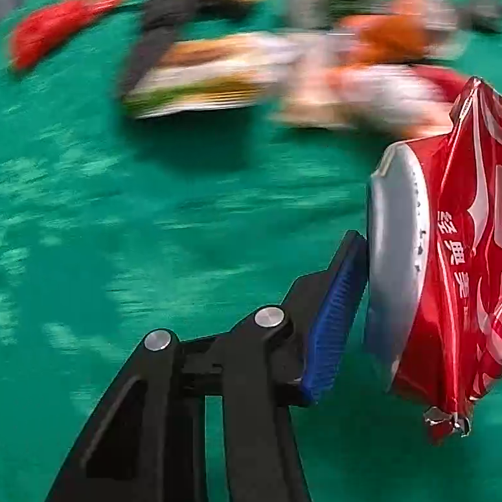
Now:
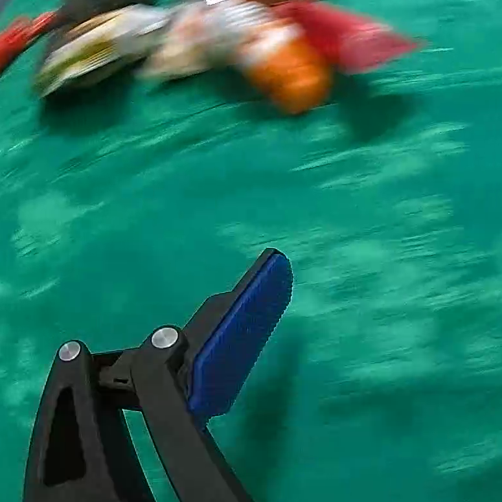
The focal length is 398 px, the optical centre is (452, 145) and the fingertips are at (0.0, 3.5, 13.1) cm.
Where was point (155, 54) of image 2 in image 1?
[288, 98]
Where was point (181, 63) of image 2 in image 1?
[324, 117]
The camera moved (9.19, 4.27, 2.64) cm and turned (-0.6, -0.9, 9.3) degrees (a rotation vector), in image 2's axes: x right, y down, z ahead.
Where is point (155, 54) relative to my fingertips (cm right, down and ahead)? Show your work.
In image 1: (288, 98)
Lens distortion: too large to triangulate
Depth by eye: about 19.2 cm
Right of the camera: about -18.5 cm
Down from the camera: about -5.7 cm
From the fingertips = (right, down, depth) - fingertips = (-18.5, -5.7, 19.2) - (0.0, 3.5, 13.1) = (-18.5, -9.2, 6.1) cm
Would closing now pinch that exact spot? no
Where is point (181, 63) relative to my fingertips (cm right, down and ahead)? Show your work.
In image 1: (324, 117)
Lens distortion: too large to triangulate
Depth by eye: about 19.7 cm
Right of the camera: about -16.5 cm
Down from the camera: about -5.0 cm
From the fingertips = (right, down, depth) - fingertips = (-16.5, -5.0, 19.7) - (0.0, 3.5, 13.1) = (-16.5, -8.5, 6.6) cm
Would closing now pinch that exact spot? no
